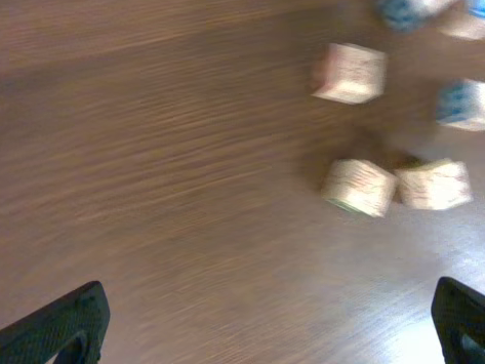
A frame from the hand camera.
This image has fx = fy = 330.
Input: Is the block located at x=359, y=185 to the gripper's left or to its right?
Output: Right
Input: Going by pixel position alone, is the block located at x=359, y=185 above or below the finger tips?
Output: Above
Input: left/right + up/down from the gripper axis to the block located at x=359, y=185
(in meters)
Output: Right by 0.058 m / down by 0.029 m
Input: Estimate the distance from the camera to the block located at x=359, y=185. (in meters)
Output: 0.224 m
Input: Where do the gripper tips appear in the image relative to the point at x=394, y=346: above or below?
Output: Above
